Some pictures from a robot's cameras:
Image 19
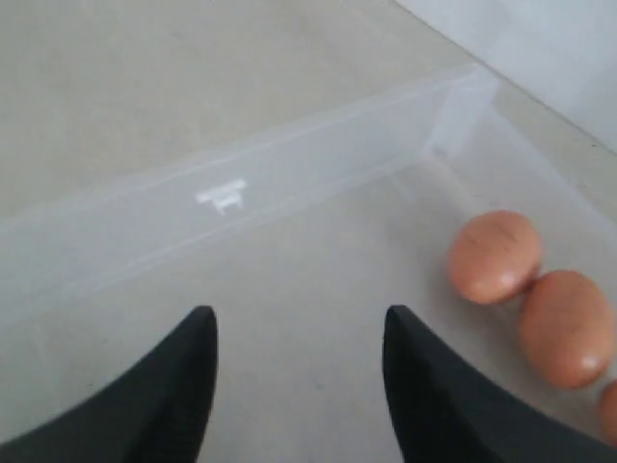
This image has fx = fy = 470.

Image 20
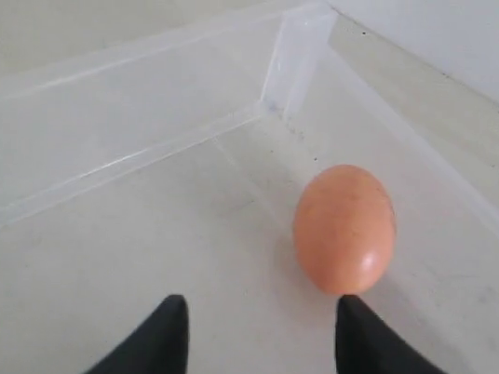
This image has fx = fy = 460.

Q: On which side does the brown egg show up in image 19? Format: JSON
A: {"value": "right"}
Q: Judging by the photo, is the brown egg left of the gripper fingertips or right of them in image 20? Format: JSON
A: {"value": "right"}
